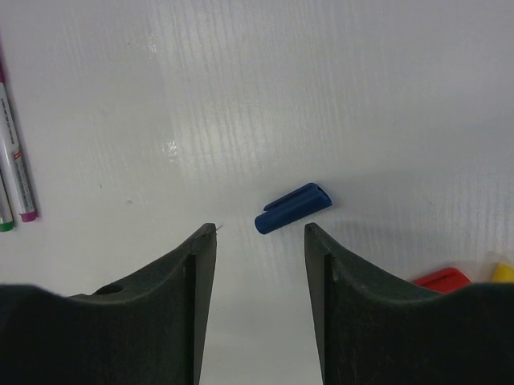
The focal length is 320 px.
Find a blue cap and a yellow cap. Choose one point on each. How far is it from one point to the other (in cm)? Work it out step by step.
Blue cap: at (306, 200), depth ≈ 15.7 cm
Yellow cap: at (502, 277), depth ≈ 14.0 cm
Gap in the image plane ≈ 9.2 cm
Depth gap = 15.7 − 14.0 = 1.7 cm
Distance = √(gap in the image plane² + depth gap²) = √(9.2² + 1.7²) = 9.4 cm
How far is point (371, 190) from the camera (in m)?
0.153
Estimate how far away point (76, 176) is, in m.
0.215
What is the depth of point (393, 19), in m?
0.131
